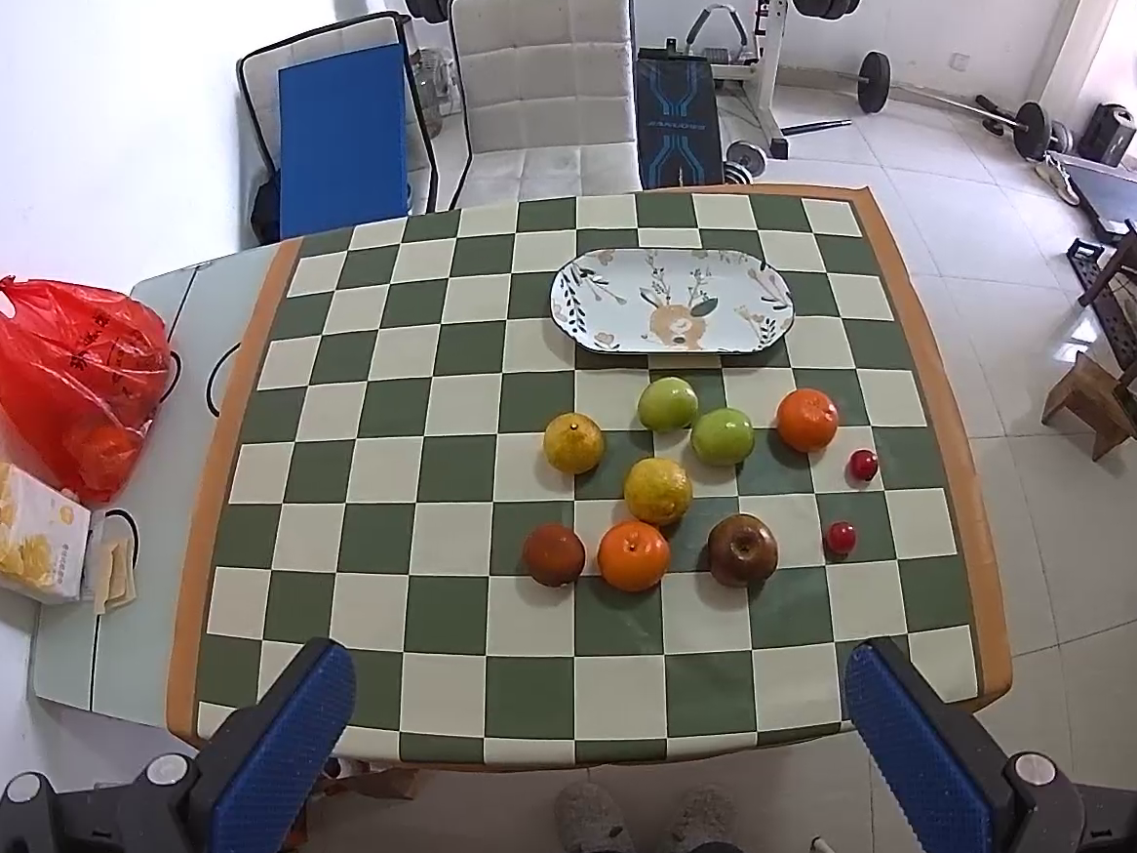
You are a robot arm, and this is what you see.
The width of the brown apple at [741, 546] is 6 cm.
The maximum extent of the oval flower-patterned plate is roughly 28 cm.
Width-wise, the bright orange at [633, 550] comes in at 6 cm.
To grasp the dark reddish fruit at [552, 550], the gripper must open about 5 cm.
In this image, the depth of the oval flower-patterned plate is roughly 67 cm.
